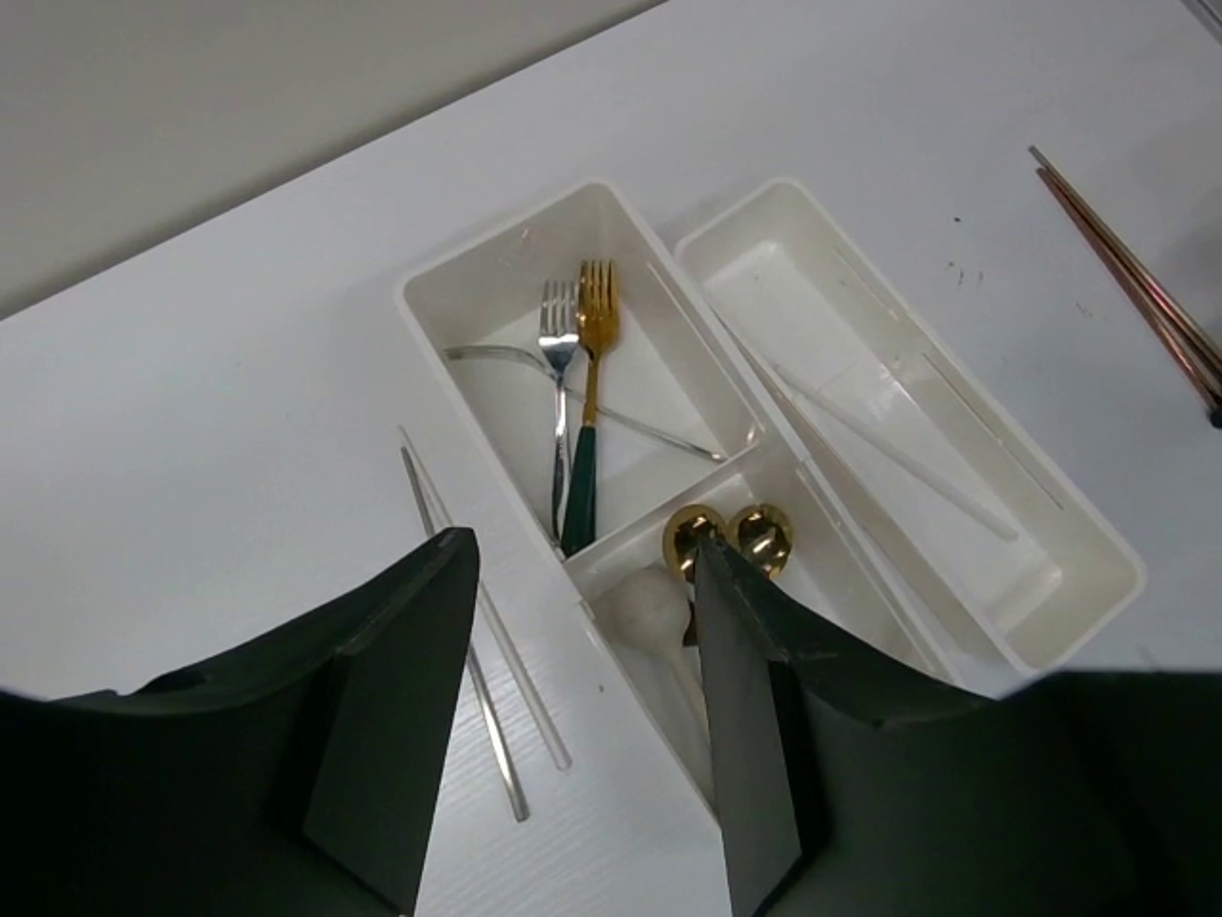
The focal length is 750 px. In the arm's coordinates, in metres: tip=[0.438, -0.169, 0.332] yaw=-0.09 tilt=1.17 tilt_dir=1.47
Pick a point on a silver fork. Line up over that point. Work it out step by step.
Silver fork: pixel (558, 314)
Where the gripper would land: (585, 628)
Gap right in the image ≈ -0.021 m
Gap up in the image ≈ 0.197 m
Image right, in the arm's axes = (cos(yaw), sin(yaw)) = (cos(-0.09), sin(-0.09)) = (0.996, -0.090)
Image up, in the arm's axes = (-sin(yaw), cos(yaw)) = (0.090, 0.996)
Move = gap right * image right + gap up * image up = -0.021 * (0.996, -0.090) + 0.197 * (0.090, 0.996) = (-0.003, 0.198) m
Goal = tip + move = (0.438, -0.169) + (-0.003, 0.198) = (0.435, 0.029) m
Length of the move = sqrt((-0.003)^2 + 0.198^2) = 0.198 m
Lined up before moving (within 0.02 m)? 0.198 >= 0.02, so no
